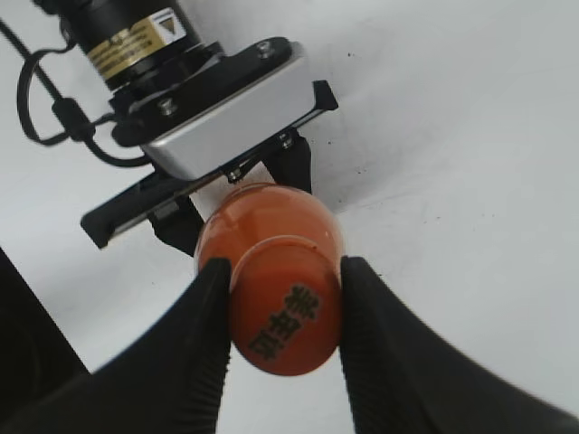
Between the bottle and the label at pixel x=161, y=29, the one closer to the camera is the bottle.
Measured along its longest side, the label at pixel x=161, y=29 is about 5 centimeters.
